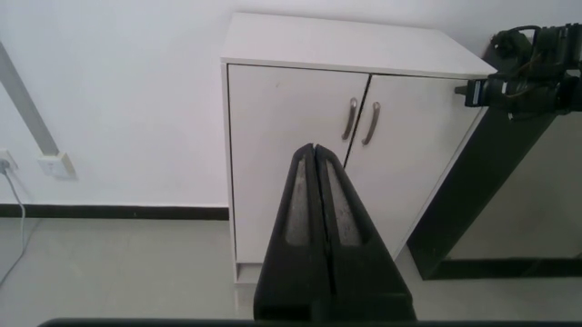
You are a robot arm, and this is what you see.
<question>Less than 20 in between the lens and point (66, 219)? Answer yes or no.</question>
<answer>no</answer>
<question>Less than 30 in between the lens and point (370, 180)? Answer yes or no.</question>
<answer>yes</answer>
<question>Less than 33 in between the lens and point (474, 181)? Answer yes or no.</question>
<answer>yes</answer>
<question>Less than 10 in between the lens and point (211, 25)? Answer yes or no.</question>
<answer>no</answer>
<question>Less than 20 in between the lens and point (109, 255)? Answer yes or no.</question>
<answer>no</answer>
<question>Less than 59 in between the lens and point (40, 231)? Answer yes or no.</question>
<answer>yes</answer>
